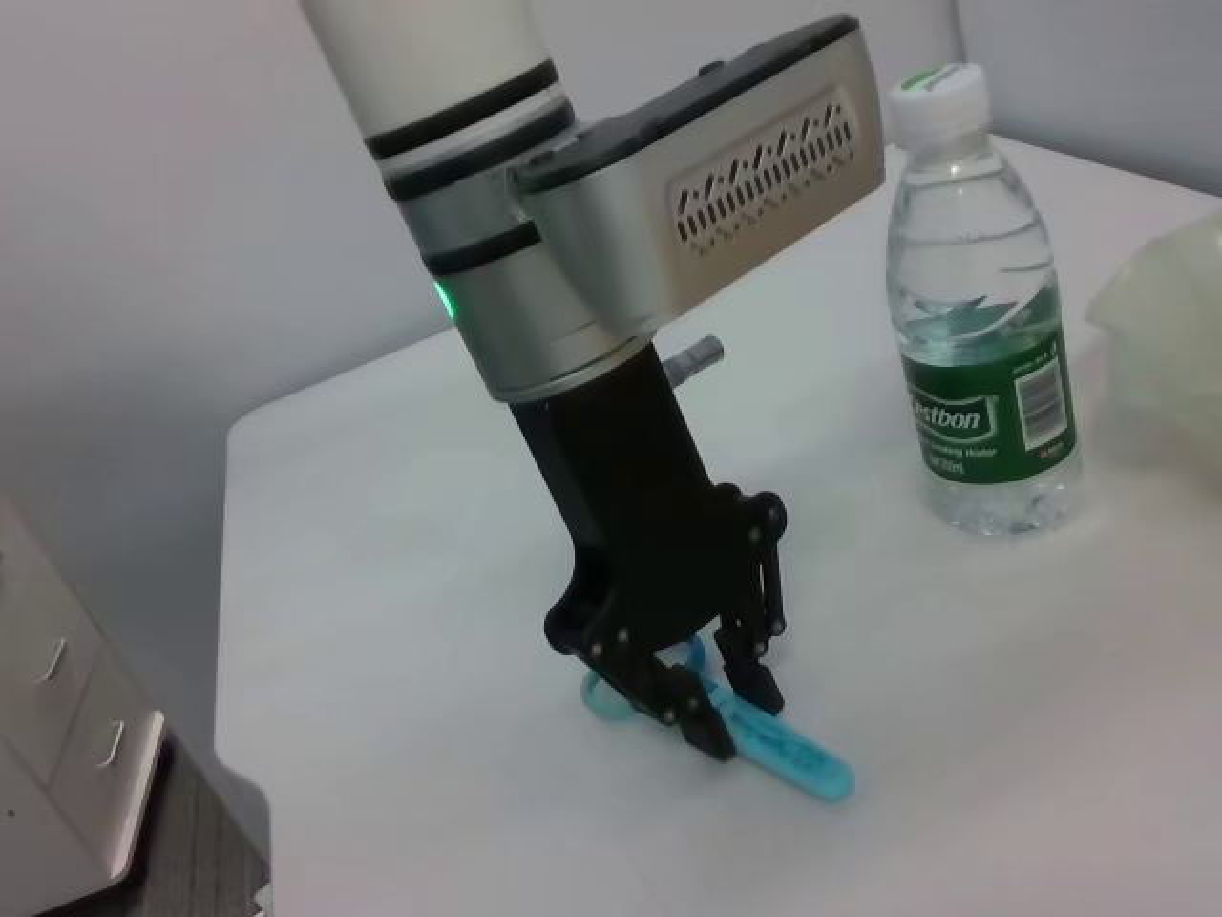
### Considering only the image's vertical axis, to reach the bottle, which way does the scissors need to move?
up

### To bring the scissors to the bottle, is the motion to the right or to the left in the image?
right

